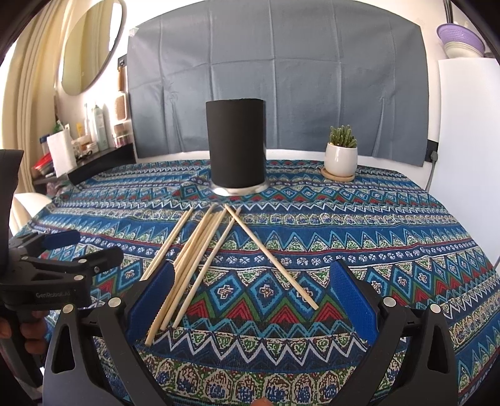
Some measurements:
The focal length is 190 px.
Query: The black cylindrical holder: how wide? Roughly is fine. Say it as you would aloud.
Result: Ten centimetres.
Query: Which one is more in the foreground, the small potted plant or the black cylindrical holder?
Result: The black cylindrical holder.
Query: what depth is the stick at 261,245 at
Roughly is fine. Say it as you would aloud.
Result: Twenty-one centimetres.
